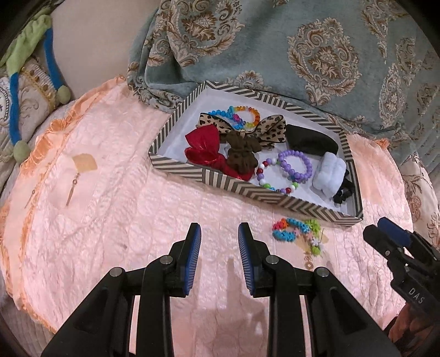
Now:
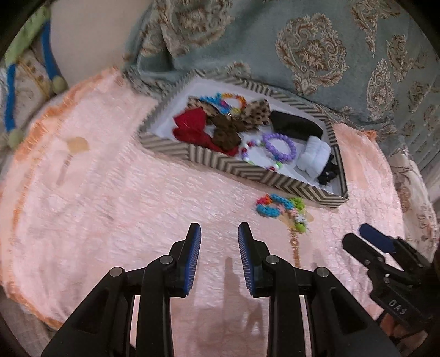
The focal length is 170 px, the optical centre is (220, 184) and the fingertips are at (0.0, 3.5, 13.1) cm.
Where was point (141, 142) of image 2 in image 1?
[152, 163]
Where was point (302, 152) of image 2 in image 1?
[318, 170]
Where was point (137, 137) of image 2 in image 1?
[148, 158]
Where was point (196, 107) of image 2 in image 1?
[209, 124]
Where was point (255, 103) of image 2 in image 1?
[270, 120]
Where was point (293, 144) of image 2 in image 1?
[308, 161]
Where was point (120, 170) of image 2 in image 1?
[131, 194]
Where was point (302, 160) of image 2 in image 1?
[318, 180]
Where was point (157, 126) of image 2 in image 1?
[167, 144]
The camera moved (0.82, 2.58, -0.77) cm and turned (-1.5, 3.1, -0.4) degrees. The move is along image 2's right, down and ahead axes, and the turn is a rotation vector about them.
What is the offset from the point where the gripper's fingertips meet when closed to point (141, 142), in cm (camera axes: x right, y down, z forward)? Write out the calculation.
Match in image 1: (152, 163)
Lens distortion: too large to triangulate
Estimated depth ≈ 22.3 cm
Right of the camera ≈ -11.5 cm
Down from the camera ≈ -6.2 cm
From the fingertips = (right, down, depth) - fingertips = (-11.5, -6.2, 22.3) - (0.0, 3.5, 13.1) = (-11.5, -9.7, 9.2) cm
Is that point where the fingertips would close? no
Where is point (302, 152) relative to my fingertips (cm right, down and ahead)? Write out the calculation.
Match in image 1: (318, 170)
Lens distortion: too large to triangulate
Estimated depth ≈ 25.3 cm
Right of the camera ≈ 13.5 cm
Down from the camera ≈ -5.2 cm
From the fingertips = (right, down, depth) - fingertips = (13.5, -5.2, 25.3) - (0.0, 3.5, 13.1) = (13.5, -8.7, 12.2) cm
Is that point where the fingertips would close? no
